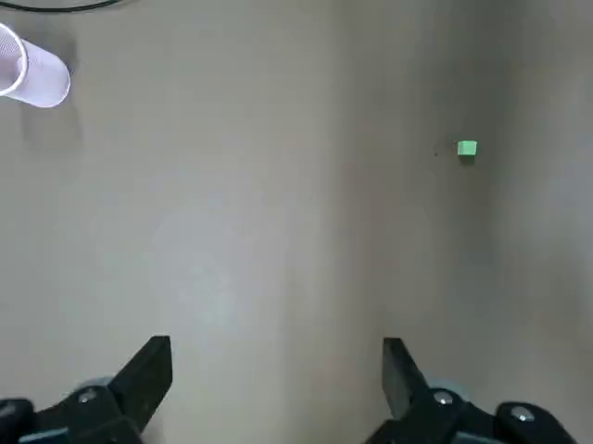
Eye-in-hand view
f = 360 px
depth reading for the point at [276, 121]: 56.3 centimeters
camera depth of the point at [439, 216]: 57.8 centimeters
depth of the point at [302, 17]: 54.5 centimeters
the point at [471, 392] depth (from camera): 61.5 centimeters
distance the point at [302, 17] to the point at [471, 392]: 67.8 centimeters
